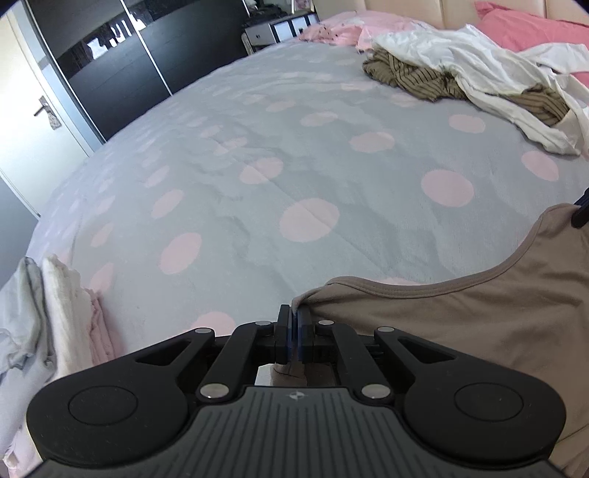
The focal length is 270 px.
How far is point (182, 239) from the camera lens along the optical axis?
38.0 cm

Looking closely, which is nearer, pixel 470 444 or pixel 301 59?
pixel 470 444

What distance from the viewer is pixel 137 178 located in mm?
599

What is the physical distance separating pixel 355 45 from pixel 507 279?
41.77 inches

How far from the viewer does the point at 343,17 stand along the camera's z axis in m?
1.008

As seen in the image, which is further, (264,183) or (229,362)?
(264,183)

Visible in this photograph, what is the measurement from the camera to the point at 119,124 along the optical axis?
1812mm

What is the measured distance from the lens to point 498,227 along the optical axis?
24.7 centimetres

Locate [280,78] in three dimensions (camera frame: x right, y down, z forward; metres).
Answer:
(-0.049, -0.535, 0.762)

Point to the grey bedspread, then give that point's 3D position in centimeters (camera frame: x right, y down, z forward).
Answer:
[294,165], at (-0.2, -12.4, 41.6)

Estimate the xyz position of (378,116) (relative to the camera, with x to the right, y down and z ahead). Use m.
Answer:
(0.151, -0.239, 0.451)

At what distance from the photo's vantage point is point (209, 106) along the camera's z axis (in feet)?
2.610

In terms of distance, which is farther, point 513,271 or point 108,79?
point 108,79

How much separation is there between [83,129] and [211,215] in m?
2.224

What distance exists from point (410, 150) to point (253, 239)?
261mm

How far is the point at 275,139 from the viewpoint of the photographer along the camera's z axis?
49.0 cm

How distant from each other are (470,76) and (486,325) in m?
0.489

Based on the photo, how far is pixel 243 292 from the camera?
0.291 meters
